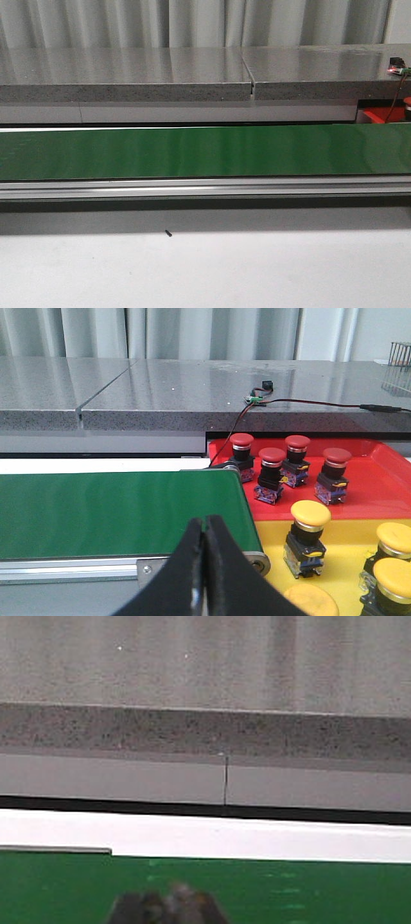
How far away from the viewer does the point at (265, 764) sit? Reply in plain English.
=> Close to 62.1 centimetres.
How far away from the viewer does the point at (54, 883) sit? Reply in plain English.
=> Close to 38.9 centimetres.
How far away from the viewer does the point at (15, 770) sit? Reply in plain English.
=> Close to 62.8 centimetres.
How far away from the viewer does the point at (131, 848) sit? Reply in plain English.
=> Close to 57.5 centimetres.
How far away from the viewer does the point at (314, 721) sit? Reply in plain English.
=> Close to 59.6 centimetres.
How far away from the viewer does the point at (43, 774) sit? Reply in plain English.
=> Close to 62.9 centimetres.
If you measured straight from the point at (0, 851) to the point at (314, 721) with a ruler, what would you get? Reply in plain English.
=> They're about 28.7 centimetres apart.
